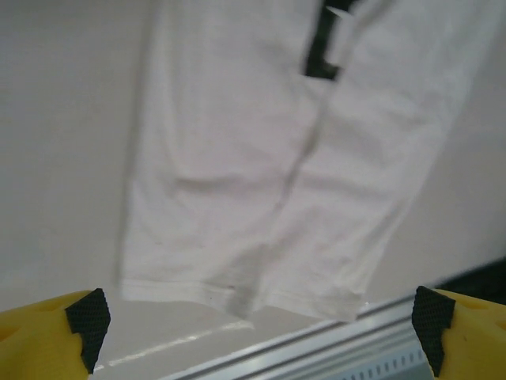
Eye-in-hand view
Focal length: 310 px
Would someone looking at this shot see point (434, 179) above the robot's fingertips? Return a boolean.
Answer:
true
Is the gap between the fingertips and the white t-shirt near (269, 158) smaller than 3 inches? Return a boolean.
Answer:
false
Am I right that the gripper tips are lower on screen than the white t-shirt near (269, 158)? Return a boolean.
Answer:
true
